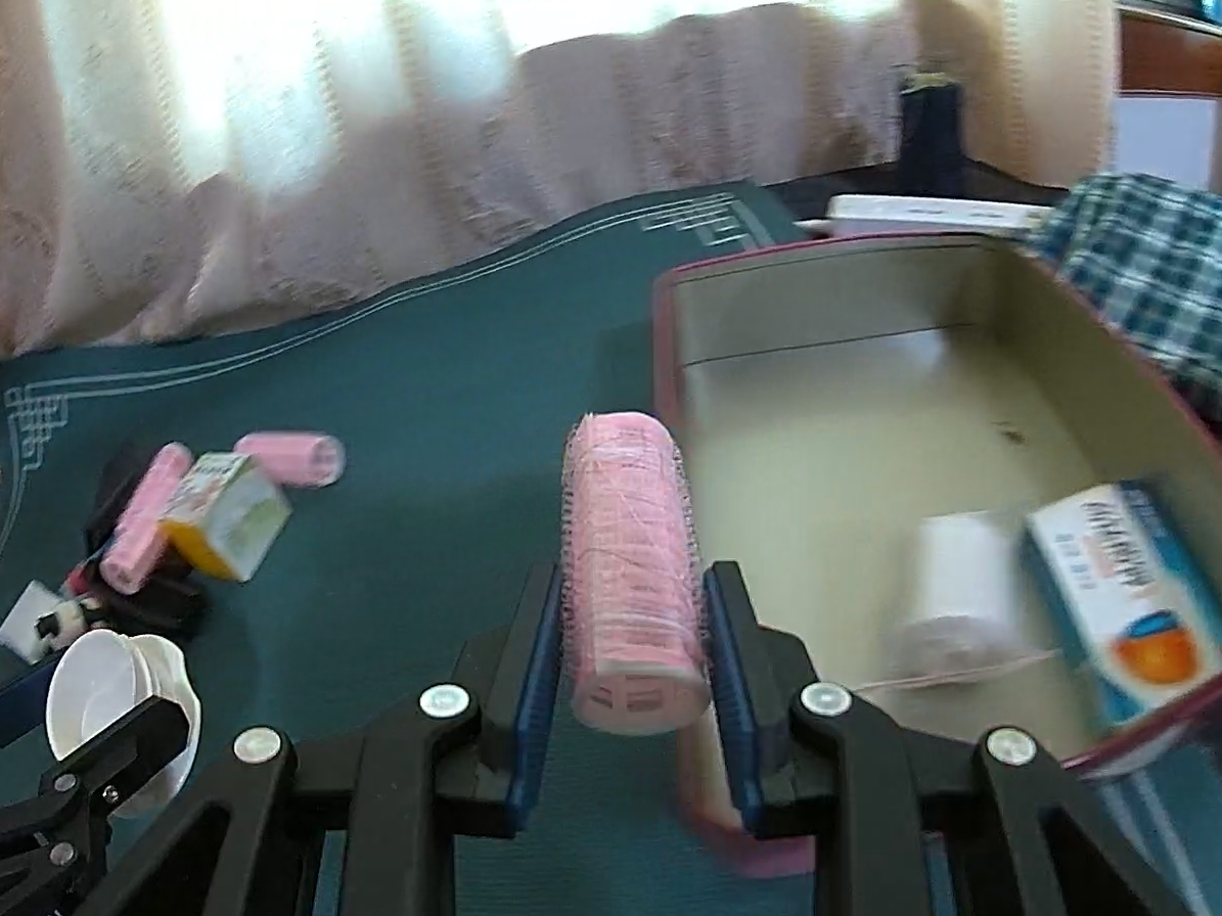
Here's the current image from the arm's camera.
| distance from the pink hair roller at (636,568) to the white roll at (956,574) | 105 millimetres. |
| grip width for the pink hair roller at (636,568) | 26 millimetres. |
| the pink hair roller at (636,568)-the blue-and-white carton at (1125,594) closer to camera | The pink hair roller. |
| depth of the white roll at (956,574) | 157 millimetres. |
